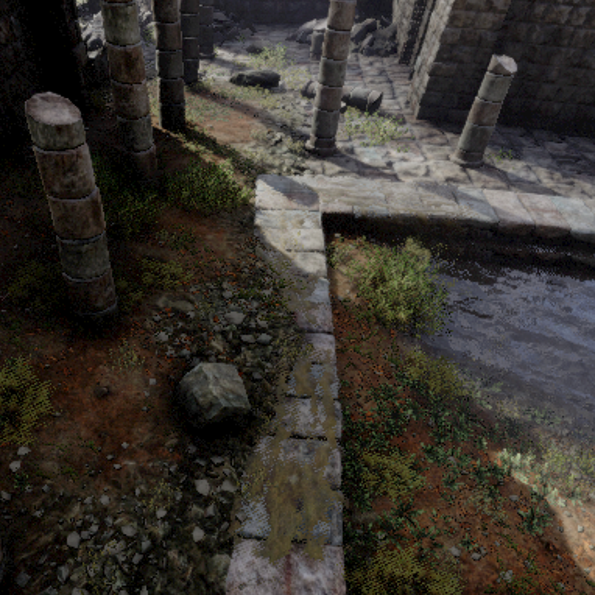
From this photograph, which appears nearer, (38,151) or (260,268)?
(38,151)

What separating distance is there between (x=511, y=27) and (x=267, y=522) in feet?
44.5

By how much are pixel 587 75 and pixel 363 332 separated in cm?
1105

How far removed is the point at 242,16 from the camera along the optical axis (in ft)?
72.0

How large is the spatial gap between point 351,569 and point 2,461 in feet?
11.8

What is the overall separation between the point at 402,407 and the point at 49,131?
17.1ft

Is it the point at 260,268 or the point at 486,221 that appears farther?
the point at 486,221

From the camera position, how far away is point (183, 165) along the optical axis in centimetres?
1025

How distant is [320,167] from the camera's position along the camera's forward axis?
1189 cm

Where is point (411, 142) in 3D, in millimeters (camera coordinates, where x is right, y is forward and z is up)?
(2768, 13526, 3771)

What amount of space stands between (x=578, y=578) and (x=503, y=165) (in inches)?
393

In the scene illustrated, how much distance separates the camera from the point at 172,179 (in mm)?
9070

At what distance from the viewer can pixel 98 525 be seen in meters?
4.36

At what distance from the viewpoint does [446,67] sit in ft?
45.8

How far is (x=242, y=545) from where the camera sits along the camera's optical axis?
4.64 meters

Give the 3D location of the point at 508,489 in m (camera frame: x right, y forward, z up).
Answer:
(2.49, 6.02, -2.32)

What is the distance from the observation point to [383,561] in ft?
15.9

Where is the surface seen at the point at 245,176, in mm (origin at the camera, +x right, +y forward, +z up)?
(-1129, 10627, 2426)

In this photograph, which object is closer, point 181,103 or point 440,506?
point 440,506

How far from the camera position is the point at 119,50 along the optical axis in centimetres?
753

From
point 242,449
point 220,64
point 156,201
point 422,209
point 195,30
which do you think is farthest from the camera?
point 220,64

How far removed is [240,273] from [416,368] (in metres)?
3.07

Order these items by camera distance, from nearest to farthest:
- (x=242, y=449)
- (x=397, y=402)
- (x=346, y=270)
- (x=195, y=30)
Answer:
1. (x=242, y=449)
2. (x=397, y=402)
3. (x=346, y=270)
4. (x=195, y=30)
